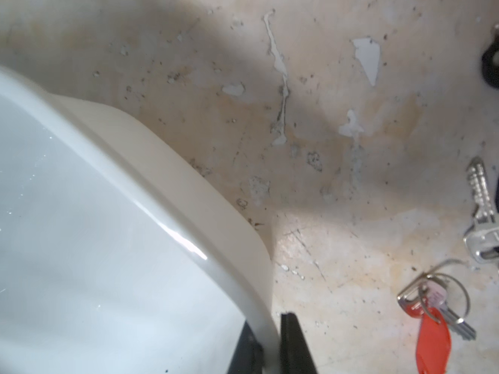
would 4 inches of forward travel leave the gripper short of the key at pixel (494, 238)
True or false? -> False
Does the key at pixel (494, 238) lie left or right of the jaws? -> Confirmed: right.
If the end effector should aim straight at the red tag at pixel (434, 335), what in-plane move is needed? -> 3.9 inches right and 2.0 inches down in the end effector's frame.
Ignoring left-right and up-down, how far ahead of the fingers along the gripper's axis is the red tag at pixel (434, 335)? -> 1.3 inches along the approach axis.
